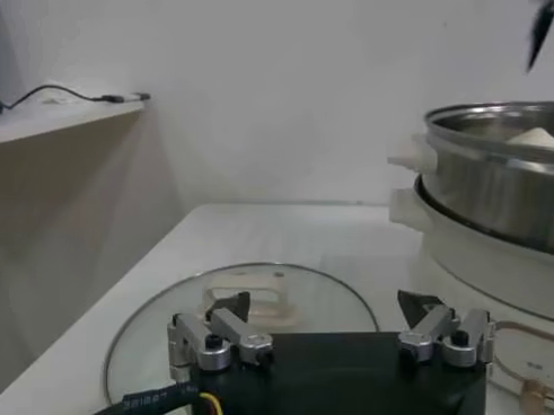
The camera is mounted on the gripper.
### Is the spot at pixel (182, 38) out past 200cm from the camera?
no

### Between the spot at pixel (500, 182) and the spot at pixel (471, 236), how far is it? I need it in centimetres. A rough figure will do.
5

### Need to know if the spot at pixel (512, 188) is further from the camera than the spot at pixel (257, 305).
no

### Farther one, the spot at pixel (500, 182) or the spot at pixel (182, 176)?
spot at pixel (182, 176)

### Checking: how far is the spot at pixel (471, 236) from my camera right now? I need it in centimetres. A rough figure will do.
29

